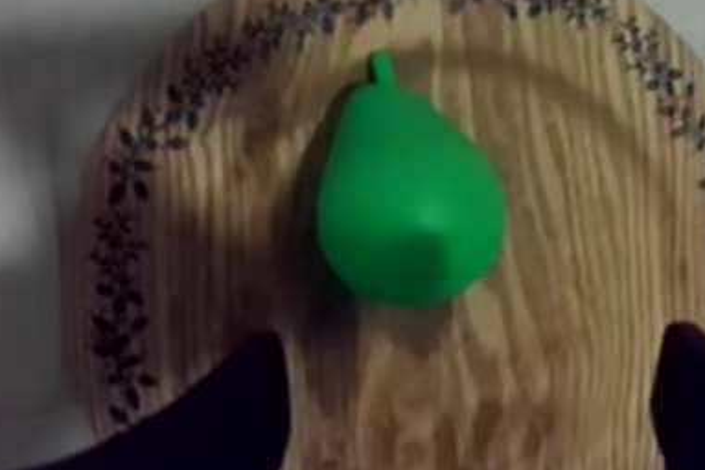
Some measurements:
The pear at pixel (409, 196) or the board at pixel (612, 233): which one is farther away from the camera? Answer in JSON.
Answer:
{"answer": "board"}
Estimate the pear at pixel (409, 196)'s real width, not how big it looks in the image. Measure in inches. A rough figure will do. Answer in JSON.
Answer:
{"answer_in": 3}
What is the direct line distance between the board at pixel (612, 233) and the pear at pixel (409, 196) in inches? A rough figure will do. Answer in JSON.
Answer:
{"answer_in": 5}
